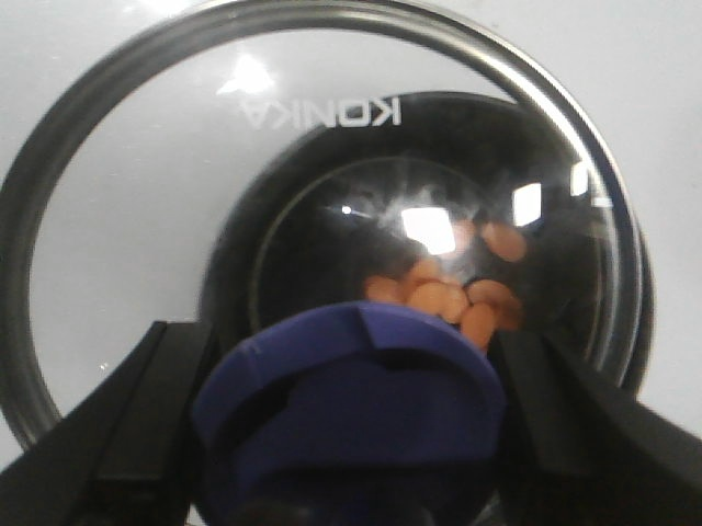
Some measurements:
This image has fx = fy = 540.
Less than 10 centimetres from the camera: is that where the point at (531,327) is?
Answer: no
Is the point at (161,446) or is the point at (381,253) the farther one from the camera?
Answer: point at (381,253)
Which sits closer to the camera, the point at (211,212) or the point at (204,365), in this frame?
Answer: point at (204,365)
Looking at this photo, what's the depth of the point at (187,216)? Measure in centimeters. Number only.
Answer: 27.8
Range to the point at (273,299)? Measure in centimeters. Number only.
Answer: 26.0
